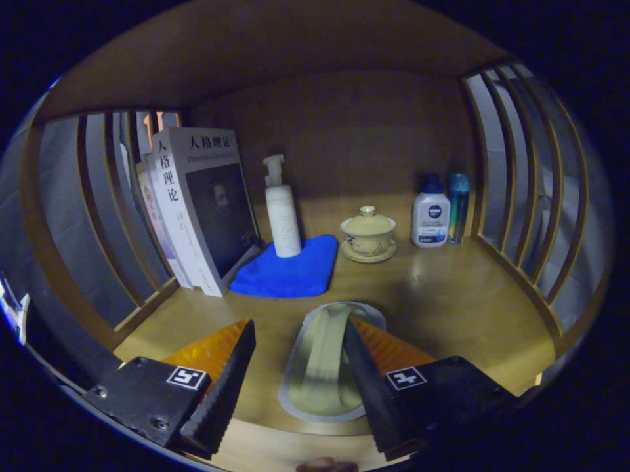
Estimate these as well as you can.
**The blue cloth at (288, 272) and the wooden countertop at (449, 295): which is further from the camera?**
blue cloth

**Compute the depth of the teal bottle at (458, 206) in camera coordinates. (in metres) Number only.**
0.30

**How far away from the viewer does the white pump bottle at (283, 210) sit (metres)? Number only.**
0.32

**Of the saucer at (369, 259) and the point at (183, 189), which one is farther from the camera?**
saucer at (369, 259)

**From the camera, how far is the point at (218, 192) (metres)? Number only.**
0.27

